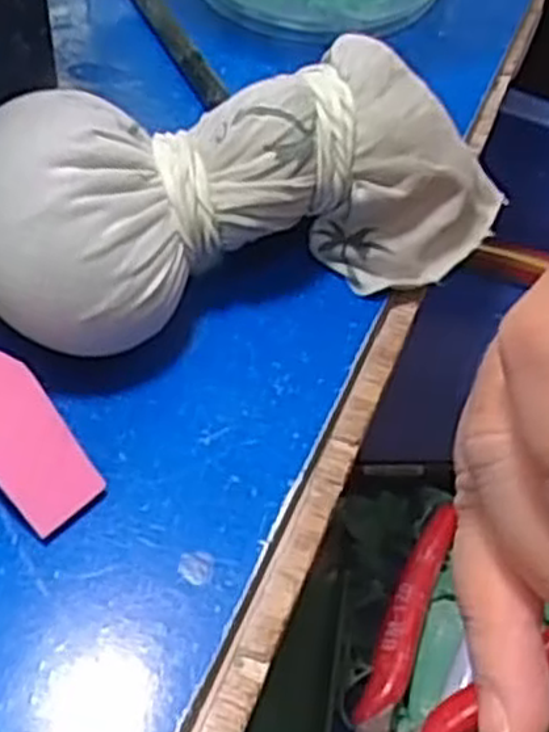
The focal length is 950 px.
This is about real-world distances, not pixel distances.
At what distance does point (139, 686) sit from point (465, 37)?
0.24 metres

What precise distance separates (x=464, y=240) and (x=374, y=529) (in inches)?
5.47

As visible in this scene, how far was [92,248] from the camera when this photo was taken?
0.676 ft

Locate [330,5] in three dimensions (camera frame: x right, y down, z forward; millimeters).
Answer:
(17, -112, 301)

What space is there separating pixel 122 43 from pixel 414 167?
4.88 inches

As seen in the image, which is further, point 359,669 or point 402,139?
point 359,669

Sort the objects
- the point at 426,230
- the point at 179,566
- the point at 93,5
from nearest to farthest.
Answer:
1. the point at 179,566
2. the point at 426,230
3. the point at 93,5

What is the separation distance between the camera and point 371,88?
236 mm

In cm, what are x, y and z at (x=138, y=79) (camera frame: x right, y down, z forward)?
(-4.4, -9.1, 30.2)

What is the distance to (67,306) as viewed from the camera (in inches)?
8.27

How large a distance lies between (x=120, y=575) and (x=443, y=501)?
195 mm

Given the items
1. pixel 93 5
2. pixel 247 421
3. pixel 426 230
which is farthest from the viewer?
pixel 93 5

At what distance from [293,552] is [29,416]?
6.9 cm

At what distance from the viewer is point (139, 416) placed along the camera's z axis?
23.2 cm

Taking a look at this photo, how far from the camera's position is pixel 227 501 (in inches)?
8.70

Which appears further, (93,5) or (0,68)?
(93,5)

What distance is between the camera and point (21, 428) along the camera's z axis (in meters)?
0.21

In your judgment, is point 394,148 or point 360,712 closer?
point 394,148

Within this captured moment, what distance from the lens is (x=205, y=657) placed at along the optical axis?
19.9 centimetres

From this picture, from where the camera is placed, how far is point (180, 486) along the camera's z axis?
22.2 centimetres

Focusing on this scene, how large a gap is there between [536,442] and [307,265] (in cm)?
12.3

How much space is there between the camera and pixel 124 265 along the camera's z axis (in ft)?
0.69

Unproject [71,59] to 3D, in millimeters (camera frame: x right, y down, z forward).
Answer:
(-67, -100, 309)
